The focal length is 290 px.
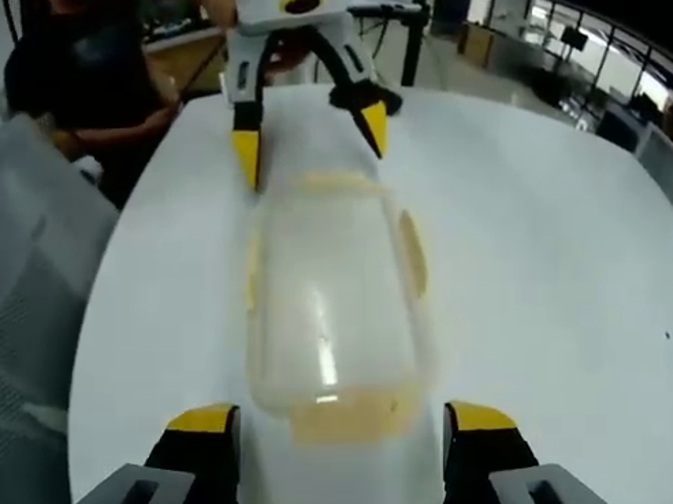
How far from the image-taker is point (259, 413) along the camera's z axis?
13.7cm

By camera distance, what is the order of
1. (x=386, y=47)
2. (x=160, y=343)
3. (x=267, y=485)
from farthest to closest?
(x=386, y=47) > (x=160, y=343) > (x=267, y=485)

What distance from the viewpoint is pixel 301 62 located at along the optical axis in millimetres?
217

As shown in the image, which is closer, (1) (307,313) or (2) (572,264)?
(1) (307,313)

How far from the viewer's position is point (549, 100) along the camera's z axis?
3.163m

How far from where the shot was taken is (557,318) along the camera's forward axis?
0.578 ft

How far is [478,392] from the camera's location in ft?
0.477

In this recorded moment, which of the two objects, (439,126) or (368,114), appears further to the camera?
(439,126)

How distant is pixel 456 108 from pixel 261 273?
0.408m

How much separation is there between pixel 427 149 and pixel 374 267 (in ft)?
0.597

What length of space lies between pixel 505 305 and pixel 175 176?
32.4 centimetres

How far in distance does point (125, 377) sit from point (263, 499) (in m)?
0.116

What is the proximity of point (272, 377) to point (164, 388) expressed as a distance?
0.071 m

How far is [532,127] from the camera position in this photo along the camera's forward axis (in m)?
0.409

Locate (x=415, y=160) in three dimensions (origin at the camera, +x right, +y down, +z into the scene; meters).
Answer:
(0.082, -0.097, 0.287)

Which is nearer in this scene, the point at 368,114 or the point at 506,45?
the point at 368,114

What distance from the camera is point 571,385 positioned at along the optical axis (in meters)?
0.142

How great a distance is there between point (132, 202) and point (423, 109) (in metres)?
0.398

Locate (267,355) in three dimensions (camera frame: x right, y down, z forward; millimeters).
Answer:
(-41, 60, 158)

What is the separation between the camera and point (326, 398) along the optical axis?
0.474 feet

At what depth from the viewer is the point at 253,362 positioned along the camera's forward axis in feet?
0.509

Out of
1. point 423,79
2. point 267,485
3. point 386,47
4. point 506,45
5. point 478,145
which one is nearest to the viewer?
point 267,485

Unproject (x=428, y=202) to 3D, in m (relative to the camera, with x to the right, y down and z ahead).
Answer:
(0.082, -0.044, 0.246)
